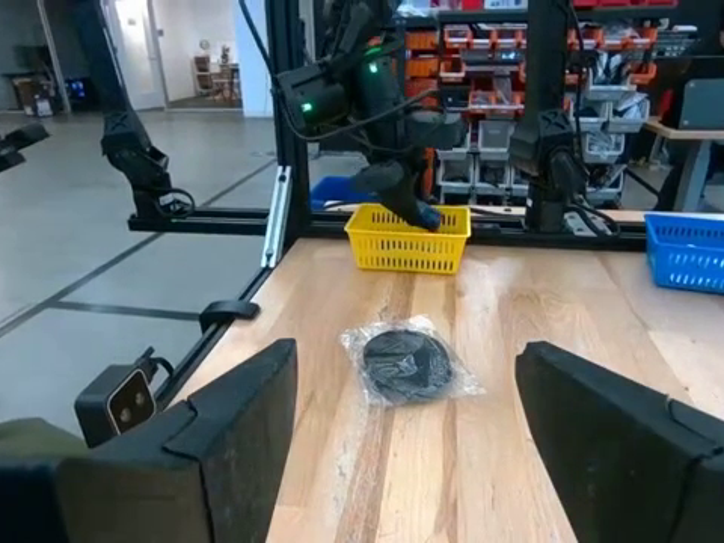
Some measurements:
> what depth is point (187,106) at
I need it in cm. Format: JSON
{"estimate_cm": 519.4}
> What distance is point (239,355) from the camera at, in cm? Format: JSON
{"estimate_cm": 46.3}
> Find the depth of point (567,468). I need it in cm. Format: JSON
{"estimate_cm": 8.6}
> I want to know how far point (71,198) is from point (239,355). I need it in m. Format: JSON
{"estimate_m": 3.755}
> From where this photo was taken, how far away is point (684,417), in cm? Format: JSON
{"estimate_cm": 6.9}
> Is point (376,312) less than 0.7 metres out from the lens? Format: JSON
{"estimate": true}
